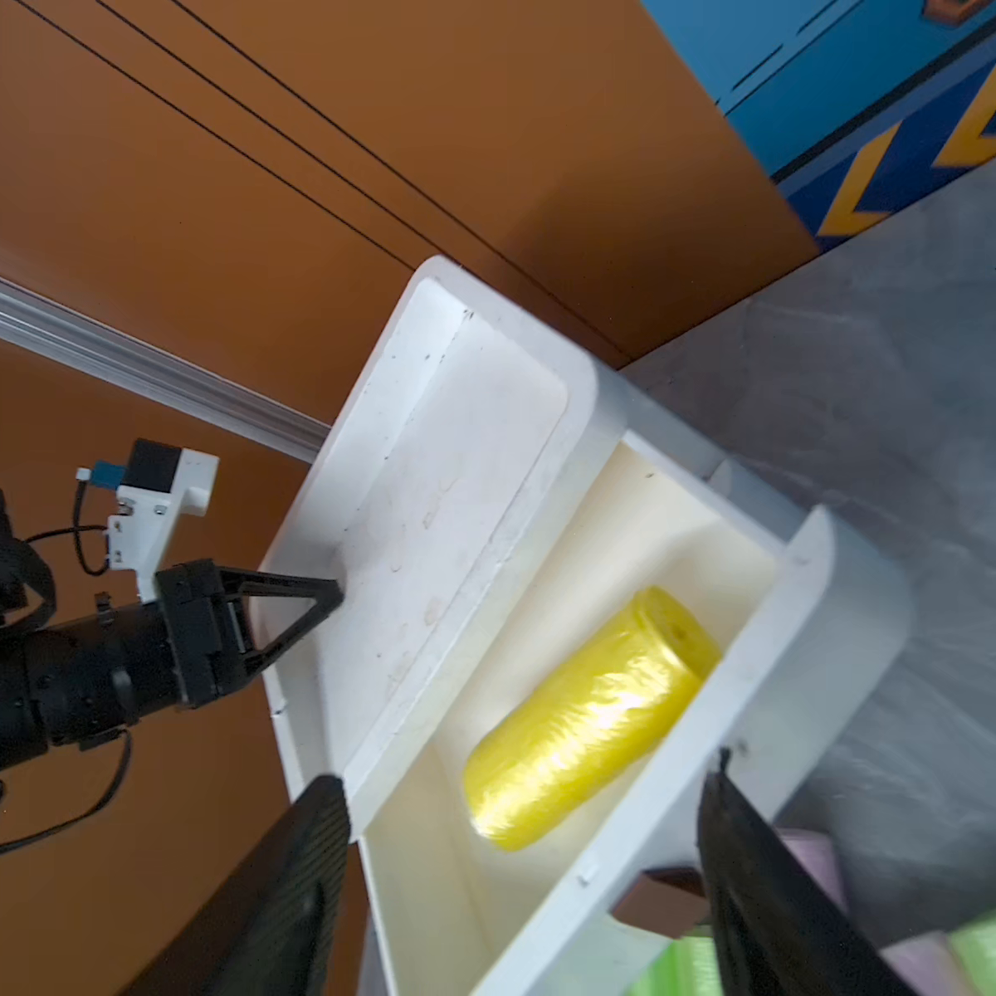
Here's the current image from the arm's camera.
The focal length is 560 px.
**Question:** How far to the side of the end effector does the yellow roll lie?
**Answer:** right: 3.6 centimeters

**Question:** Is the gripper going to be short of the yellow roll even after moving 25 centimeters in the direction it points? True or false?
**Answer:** false

